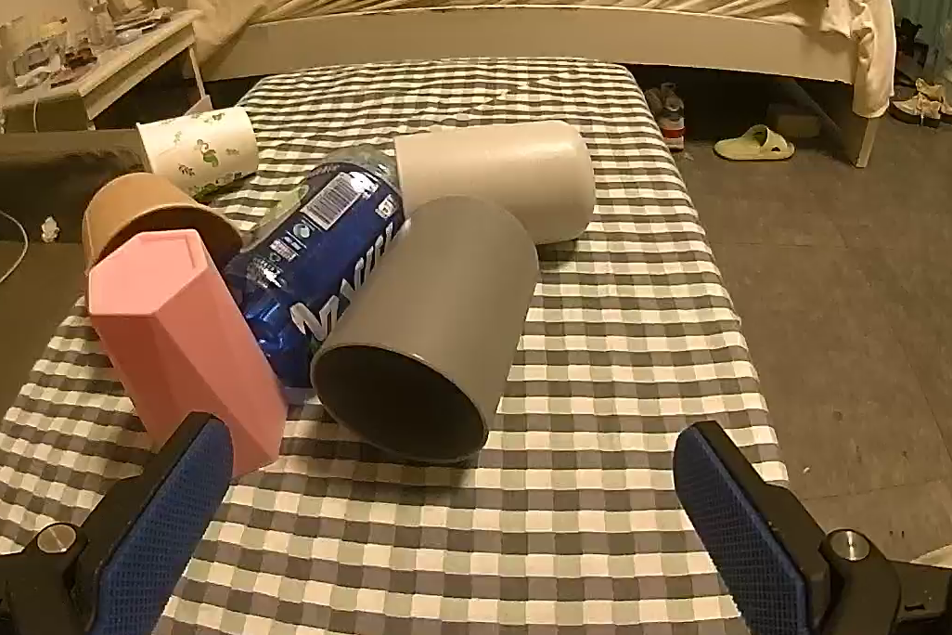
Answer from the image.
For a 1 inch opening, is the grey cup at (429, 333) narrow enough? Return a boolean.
False
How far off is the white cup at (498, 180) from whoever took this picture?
Approximately 11.2 inches
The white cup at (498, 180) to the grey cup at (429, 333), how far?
Approximately 4.6 inches
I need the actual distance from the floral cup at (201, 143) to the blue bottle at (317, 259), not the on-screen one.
Approximately 7.4 inches
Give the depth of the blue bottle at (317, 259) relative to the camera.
Approximately 9.4 inches
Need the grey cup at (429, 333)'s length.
Approximately 4.5 inches
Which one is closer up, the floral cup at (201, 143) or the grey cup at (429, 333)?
The grey cup
